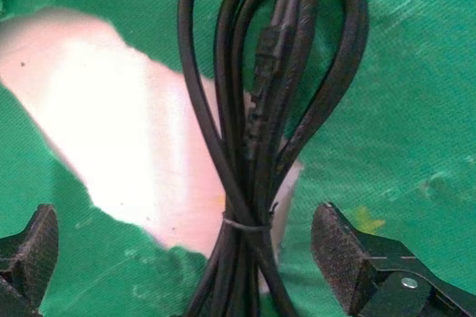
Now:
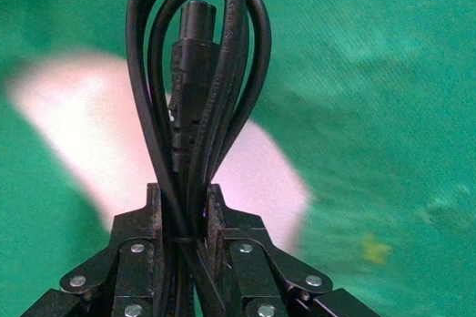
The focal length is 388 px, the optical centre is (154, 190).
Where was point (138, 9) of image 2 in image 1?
moved
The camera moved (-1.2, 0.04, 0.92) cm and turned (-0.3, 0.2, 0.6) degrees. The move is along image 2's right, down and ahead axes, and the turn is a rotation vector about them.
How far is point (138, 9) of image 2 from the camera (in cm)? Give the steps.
Same point in image 1: it moved, so can't triangulate
Estimated depth ≈ 13.8 cm
